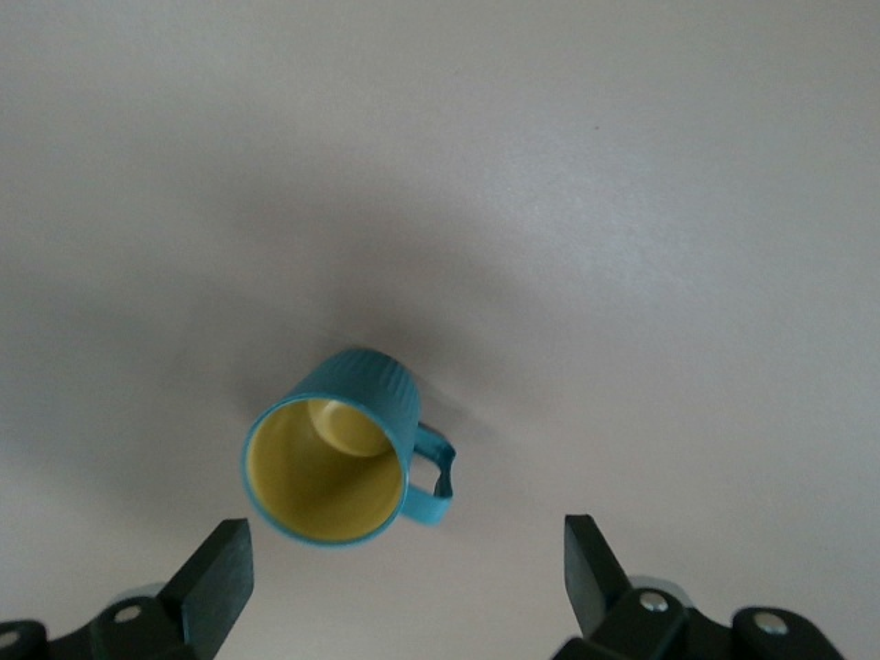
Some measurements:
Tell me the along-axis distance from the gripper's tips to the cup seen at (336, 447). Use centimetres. The cup seen at (336, 447) lies ahead of the gripper tips, along the gripper axis, by 18.1 centimetres.
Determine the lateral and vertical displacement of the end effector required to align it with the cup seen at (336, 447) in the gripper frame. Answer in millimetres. In the gripper's own frame, pointing the fingers straight at the cup seen at (336, 447) calls for a shift of 57 millimetres to the left and 37 millimetres down.
